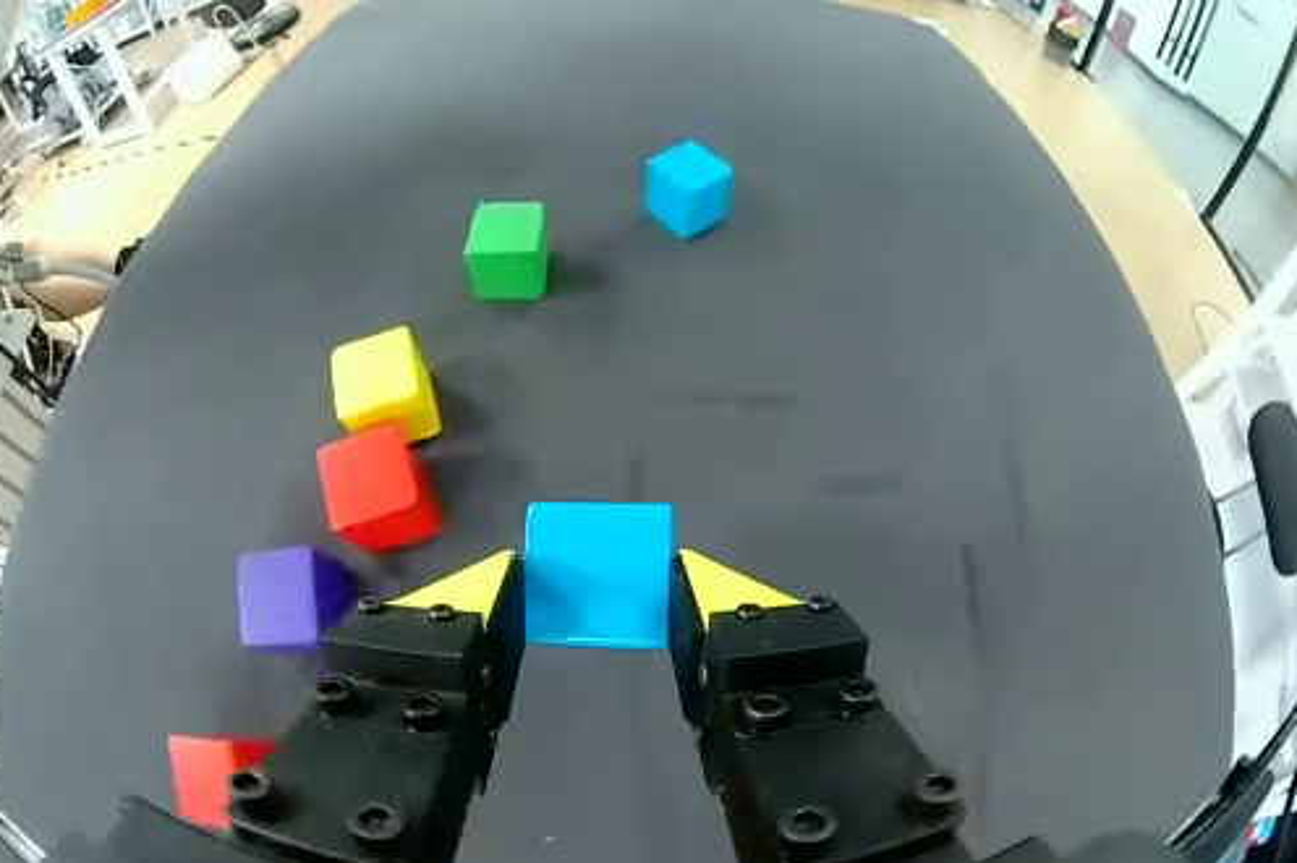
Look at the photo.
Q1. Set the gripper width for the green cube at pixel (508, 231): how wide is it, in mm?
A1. That'd be about 33 mm.

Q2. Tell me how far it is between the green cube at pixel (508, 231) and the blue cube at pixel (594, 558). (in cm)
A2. Roughly 15.3 cm.

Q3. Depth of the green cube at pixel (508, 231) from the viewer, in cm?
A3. The camera is 21.9 cm from the green cube at pixel (508, 231).

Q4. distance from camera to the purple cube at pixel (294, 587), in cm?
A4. Maybe 13.5 cm.

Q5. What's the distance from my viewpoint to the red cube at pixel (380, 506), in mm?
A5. Roughly 153 mm.

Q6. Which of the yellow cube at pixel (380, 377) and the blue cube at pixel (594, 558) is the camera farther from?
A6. That's the yellow cube.

